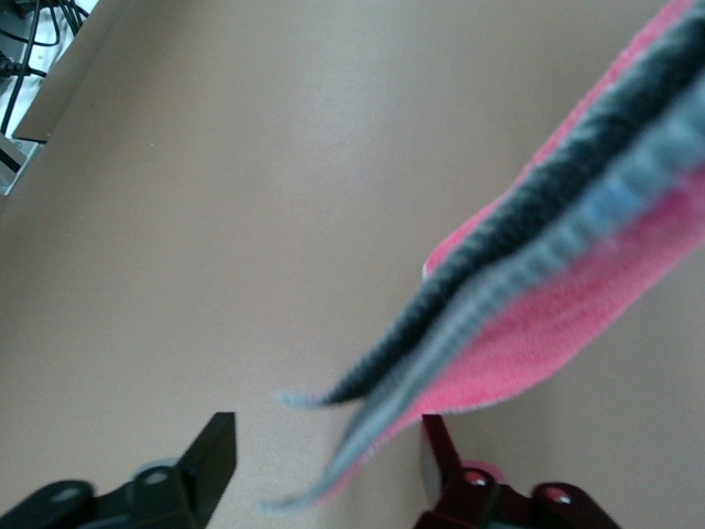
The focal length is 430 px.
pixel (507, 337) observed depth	15.7 centimetres
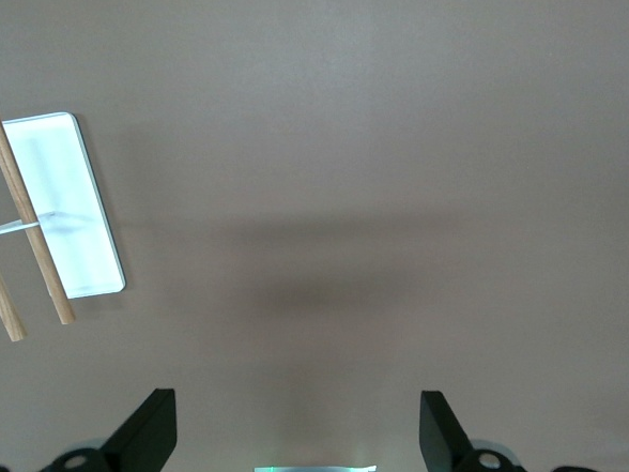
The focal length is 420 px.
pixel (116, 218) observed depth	55.0 centimetres
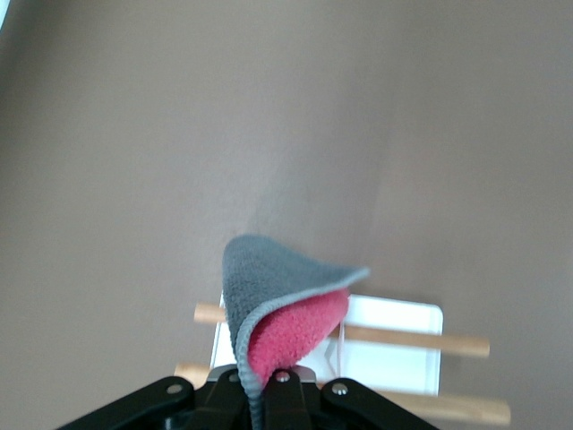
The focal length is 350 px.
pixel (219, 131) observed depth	40.7 centimetres
